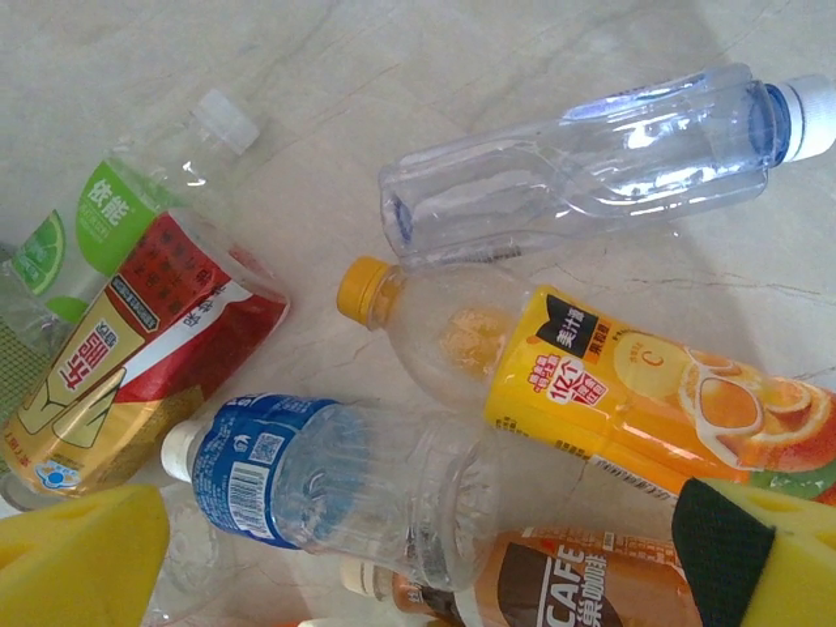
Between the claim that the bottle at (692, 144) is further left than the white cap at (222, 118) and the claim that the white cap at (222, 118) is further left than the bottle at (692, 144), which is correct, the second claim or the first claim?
the second claim
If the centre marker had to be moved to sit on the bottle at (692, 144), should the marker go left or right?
right
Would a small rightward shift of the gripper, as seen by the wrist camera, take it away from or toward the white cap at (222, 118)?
away from
